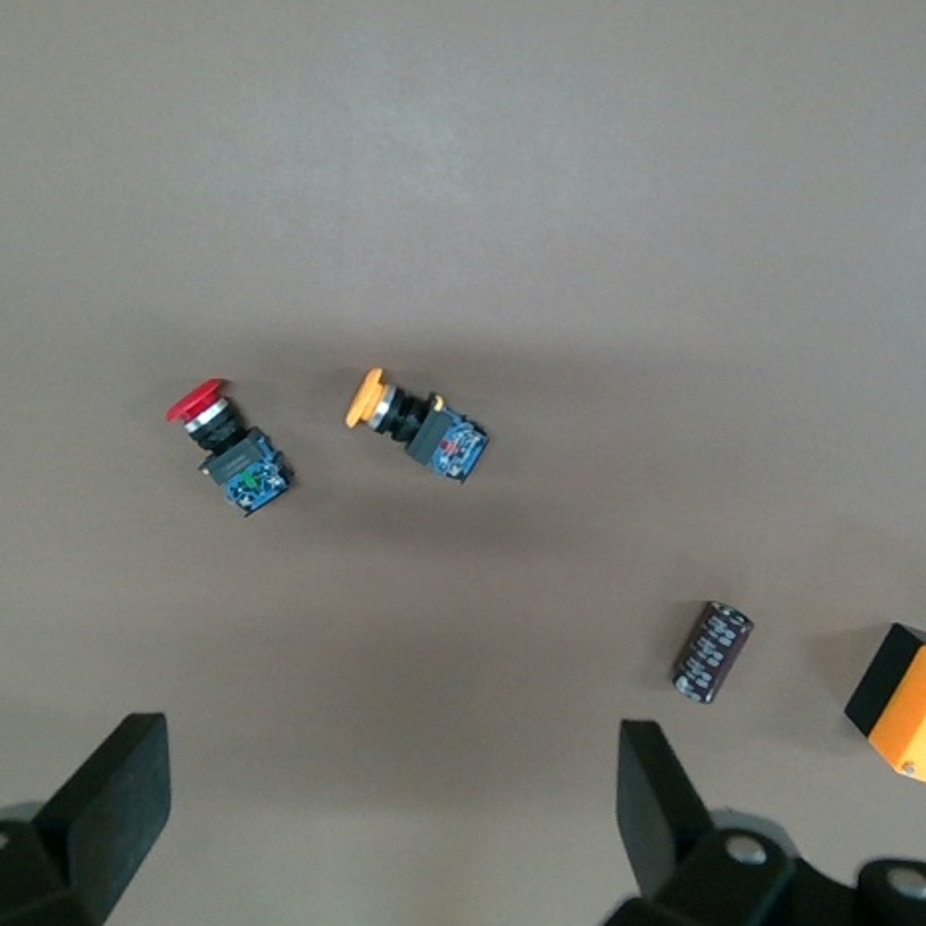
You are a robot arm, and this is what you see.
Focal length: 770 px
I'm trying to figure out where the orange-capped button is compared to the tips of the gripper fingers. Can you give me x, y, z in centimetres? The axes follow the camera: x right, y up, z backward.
[-0.8, 7.8, -28.5]
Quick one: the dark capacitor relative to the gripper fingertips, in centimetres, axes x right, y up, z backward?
[18.1, -6.4, -32.9]
